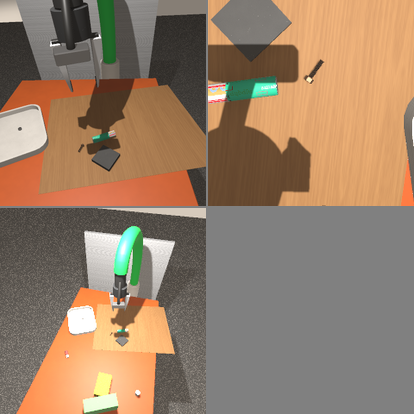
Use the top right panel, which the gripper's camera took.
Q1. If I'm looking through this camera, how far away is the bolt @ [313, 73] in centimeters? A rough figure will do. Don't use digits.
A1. Twenty-six centimetres

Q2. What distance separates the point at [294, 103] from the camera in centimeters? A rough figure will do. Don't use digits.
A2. Twenty-seven centimetres

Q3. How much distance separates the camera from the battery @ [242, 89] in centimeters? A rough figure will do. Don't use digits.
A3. Twenty-five centimetres

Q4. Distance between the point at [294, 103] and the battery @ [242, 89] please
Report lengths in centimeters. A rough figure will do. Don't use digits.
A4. Five centimetres

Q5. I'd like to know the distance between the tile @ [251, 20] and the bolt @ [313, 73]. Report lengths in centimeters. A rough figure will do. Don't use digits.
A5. Seven centimetres

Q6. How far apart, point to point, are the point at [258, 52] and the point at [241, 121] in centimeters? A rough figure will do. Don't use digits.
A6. Seven centimetres

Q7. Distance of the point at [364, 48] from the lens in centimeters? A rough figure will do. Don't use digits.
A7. Twenty-seven centimetres

